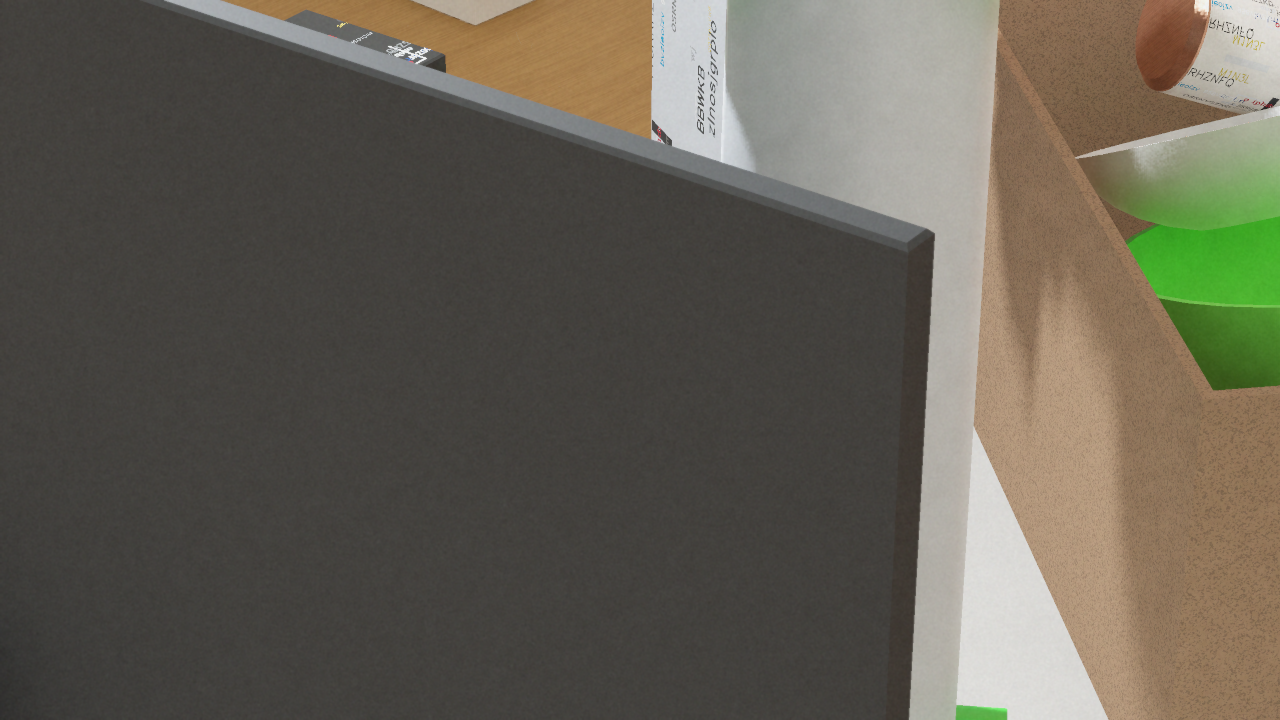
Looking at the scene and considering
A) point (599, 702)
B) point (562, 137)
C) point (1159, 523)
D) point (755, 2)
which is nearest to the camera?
point (562, 137)

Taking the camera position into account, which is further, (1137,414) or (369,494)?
(1137,414)

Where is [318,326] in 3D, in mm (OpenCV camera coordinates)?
(-59, -6, 600)

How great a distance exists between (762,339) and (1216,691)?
58.1cm

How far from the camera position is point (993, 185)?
4.165ft

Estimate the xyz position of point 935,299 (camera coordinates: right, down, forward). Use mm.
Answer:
(66, -14, 727)

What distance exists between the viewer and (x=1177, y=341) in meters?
1.05

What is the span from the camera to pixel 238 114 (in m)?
0.59

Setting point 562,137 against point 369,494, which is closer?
point 562,137

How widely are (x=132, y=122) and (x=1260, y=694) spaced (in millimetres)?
583

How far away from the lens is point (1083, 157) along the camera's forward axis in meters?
1.23

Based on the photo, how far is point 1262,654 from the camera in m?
1.07

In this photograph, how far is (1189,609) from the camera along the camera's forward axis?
1.06 m

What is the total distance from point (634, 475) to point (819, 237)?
0.226ft

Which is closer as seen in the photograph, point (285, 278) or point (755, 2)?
point (285, 278)

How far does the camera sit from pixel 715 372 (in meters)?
0.55

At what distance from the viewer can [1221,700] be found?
108.1 cm

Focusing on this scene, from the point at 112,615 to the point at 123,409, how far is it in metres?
0.05

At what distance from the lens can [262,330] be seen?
2.002ft

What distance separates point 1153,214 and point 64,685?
2.057 feet

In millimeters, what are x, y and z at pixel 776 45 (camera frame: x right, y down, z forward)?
(30, -69, 712)

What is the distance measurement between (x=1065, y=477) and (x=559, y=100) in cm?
209.1

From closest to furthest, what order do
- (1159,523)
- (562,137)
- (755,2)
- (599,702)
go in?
1. (562,137)
2. (599,702)
3. (755,2)
4. (1159,523)
